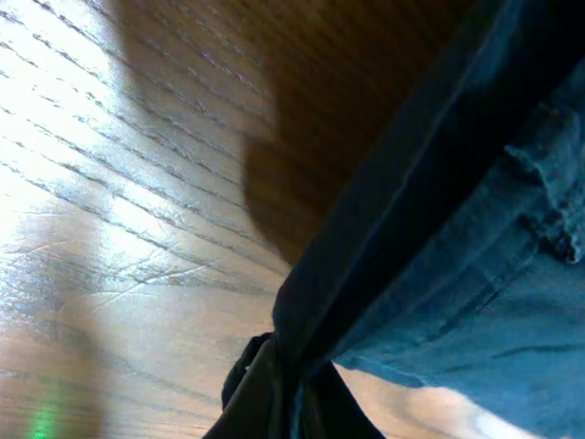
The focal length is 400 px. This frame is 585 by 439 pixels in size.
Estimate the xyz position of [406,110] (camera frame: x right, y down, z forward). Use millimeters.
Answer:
(34, -33, 120)

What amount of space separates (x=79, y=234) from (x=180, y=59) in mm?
60

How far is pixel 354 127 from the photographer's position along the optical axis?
0.117 meters

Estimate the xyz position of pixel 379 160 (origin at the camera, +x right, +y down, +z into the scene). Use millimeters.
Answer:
(28, -19, 127)

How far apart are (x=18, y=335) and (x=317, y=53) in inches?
5.29

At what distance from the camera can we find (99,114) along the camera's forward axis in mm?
97

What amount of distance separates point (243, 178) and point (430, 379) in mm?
180

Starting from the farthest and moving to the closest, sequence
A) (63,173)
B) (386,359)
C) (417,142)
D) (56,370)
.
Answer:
(386,359) → (56,370) → (417,142) → (63,173)

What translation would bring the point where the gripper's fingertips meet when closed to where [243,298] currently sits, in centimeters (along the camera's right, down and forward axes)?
(-1.7, -0.4, 5.5)

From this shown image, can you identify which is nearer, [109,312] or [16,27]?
[16,27]

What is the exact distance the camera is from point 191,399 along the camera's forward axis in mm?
185

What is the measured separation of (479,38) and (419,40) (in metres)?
0.019

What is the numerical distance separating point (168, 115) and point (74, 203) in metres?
0.037

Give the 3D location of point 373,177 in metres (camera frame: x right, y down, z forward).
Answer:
(0.026, -0.014, 0.129)

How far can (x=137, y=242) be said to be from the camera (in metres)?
0.123

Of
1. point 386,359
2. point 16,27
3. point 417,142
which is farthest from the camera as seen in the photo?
point 386,359

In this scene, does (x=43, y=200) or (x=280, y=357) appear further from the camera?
(x=43, y=200)

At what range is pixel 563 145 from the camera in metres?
0.144

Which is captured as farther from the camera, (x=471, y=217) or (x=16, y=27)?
(x=471, y=217)

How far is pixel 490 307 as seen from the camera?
0.190 m

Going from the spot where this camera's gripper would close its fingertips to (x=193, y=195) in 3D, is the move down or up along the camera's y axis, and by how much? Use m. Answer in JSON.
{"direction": "up", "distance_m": 0.041}

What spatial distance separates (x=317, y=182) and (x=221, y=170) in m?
0.031

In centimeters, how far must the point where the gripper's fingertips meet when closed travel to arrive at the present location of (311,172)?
5.7

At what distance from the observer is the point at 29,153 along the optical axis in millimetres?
98

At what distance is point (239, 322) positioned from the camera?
159 millimetres

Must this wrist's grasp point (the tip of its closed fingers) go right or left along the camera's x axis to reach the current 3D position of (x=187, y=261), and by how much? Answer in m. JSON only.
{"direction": "left", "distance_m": 0.034}

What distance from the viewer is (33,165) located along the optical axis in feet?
0.330
